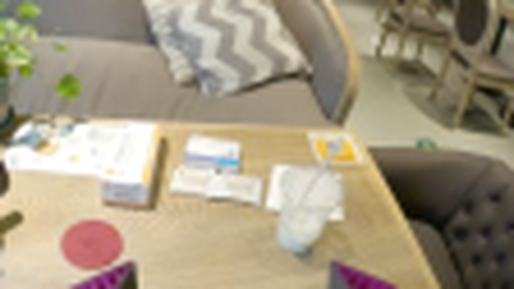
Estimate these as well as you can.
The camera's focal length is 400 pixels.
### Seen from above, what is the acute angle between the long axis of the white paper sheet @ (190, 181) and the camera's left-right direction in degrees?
2°.

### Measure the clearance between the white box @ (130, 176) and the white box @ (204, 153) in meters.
0.046 m.

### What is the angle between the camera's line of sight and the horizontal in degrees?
36°.

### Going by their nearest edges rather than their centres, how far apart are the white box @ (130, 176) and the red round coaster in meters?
0.035 m.

